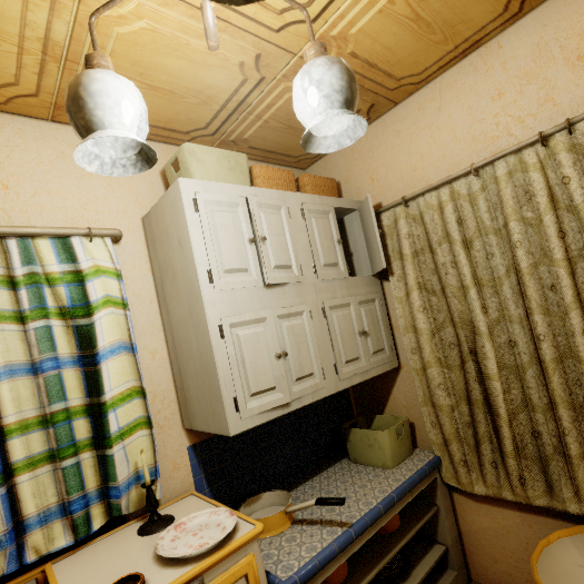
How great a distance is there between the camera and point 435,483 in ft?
6.76

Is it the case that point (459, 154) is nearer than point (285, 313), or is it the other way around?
point (285, 313)

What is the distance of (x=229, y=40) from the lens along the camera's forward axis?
1.50 m

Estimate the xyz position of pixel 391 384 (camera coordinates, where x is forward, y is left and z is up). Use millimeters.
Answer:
(2405, -679, -641)

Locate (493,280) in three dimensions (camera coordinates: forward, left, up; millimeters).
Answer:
(1810, -1017, 48)

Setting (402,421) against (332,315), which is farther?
(402,421)

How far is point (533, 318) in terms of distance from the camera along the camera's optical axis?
1671 mm

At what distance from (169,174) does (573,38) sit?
6.28ft

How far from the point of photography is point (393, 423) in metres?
2.29

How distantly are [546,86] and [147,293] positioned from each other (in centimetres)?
212

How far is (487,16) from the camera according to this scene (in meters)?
1.68

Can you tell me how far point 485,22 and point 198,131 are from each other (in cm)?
149

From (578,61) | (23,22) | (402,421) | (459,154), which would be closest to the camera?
(23,22)

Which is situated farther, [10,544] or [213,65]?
[213,65]

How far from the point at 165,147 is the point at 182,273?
904 mm

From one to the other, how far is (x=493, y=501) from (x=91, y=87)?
8.46 ft

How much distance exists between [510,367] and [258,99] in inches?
73.3

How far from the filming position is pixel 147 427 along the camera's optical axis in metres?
1.60

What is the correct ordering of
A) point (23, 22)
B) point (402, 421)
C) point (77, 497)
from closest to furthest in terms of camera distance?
point (23, 22) < point (77, 497) < point (402, 421)

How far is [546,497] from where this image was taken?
5.55 feet

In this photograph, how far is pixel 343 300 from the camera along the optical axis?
2057 millimetres

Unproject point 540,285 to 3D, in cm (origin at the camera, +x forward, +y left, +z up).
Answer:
(167, -115, 2)

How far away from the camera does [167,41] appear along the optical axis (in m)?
1.44
